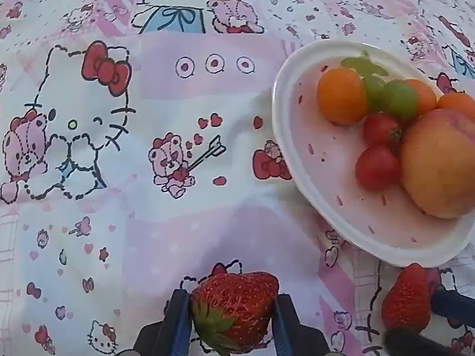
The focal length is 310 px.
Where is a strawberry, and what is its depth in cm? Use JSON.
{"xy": [229, 305], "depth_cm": 10.6}
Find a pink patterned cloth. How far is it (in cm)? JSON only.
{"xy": [100, 162], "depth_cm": 18.6}
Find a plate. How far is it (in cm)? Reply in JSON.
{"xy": [384, 222], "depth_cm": 20.0}
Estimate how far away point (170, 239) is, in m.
0.17
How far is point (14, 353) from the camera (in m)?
0.12
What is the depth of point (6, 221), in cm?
14.9
